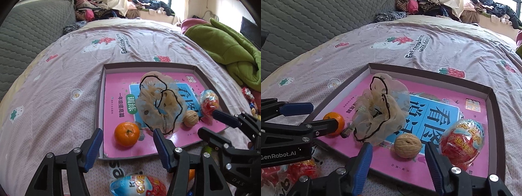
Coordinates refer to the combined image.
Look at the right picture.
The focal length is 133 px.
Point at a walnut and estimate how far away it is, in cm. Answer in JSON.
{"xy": [407, 146], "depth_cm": 15.3}
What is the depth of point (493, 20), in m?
1.550
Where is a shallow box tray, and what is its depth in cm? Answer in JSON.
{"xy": [496, 115], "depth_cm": 18.6}
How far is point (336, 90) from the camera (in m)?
0.240
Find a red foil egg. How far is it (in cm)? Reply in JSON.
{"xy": [462, 142], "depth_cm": 13.0}
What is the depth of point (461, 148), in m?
0.128
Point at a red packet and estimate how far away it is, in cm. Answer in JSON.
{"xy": [301, 169], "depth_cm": 11.2}
